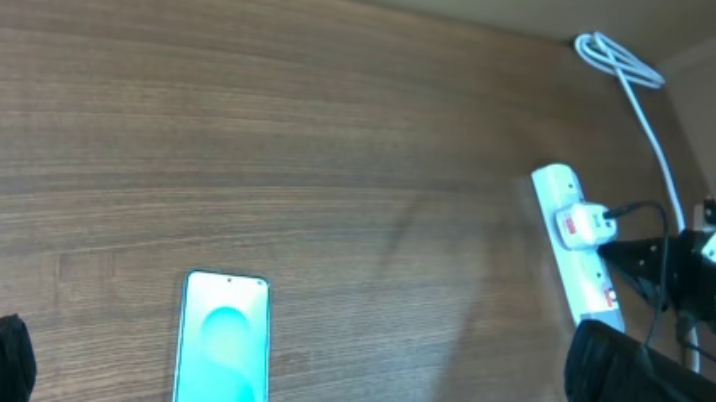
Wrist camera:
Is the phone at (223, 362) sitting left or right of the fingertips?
Left

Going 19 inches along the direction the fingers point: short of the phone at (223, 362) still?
No

